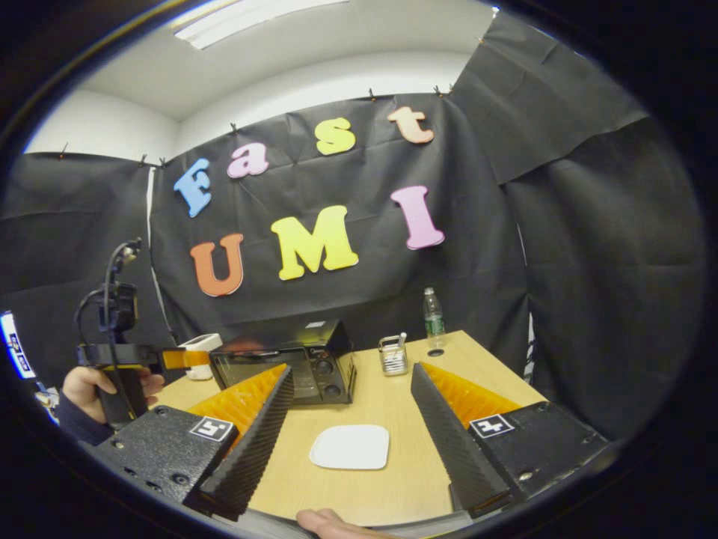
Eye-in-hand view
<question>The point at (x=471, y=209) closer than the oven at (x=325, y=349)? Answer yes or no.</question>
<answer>no</answer>
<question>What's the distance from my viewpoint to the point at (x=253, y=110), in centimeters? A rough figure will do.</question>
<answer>127 centimetres</answer>
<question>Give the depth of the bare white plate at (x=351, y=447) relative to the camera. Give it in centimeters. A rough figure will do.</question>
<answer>33 centimetres</answer>
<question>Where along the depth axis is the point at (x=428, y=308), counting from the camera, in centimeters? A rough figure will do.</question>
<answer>76 centimetres</answer>
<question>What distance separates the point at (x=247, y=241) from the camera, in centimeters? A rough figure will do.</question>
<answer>106 centimetres</answer>
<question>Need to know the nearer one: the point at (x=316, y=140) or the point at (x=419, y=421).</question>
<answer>the point at (x=419, y=421)</answer>
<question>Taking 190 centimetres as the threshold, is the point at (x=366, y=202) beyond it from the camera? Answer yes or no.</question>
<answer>no</answer>
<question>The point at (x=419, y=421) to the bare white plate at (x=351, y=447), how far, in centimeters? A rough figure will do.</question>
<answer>15 centimetres</answer>
